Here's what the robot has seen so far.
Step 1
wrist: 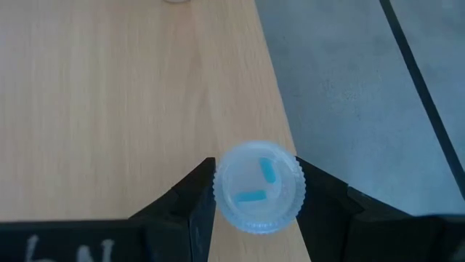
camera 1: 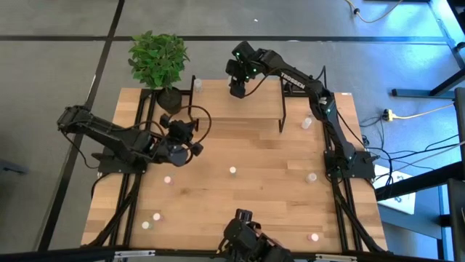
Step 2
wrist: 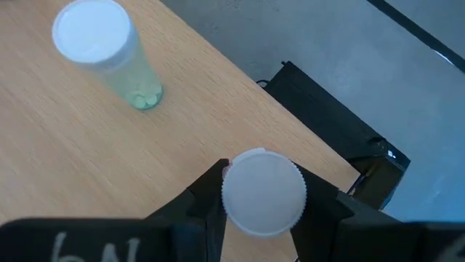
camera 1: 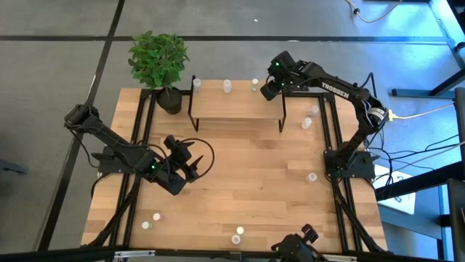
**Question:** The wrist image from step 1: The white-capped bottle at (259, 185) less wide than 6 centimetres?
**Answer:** yes

